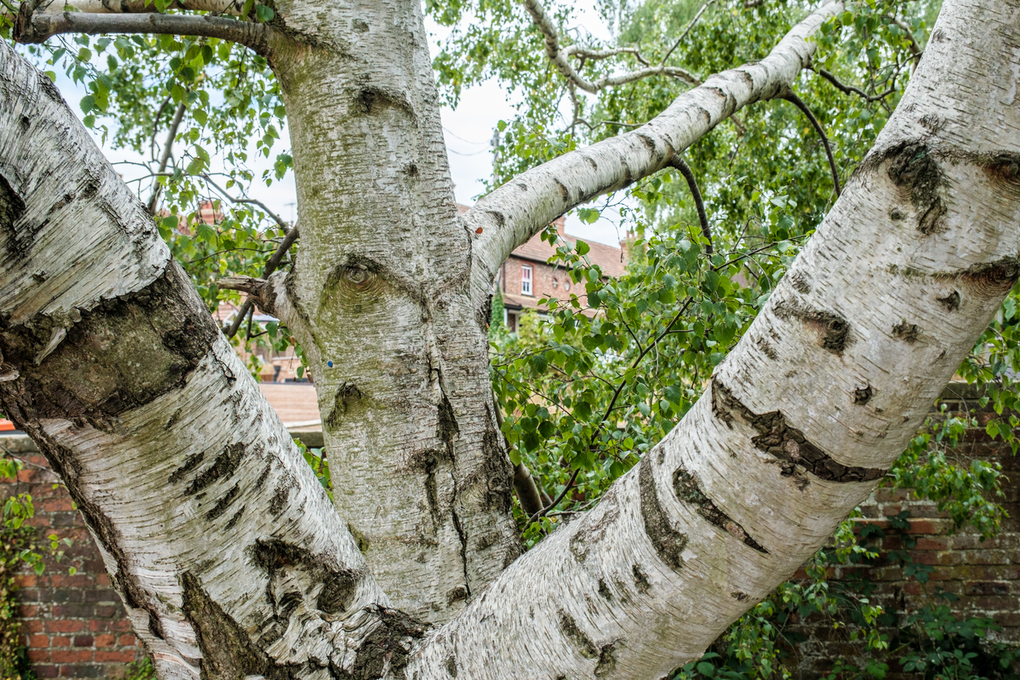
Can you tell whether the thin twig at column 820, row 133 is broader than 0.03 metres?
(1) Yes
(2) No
2
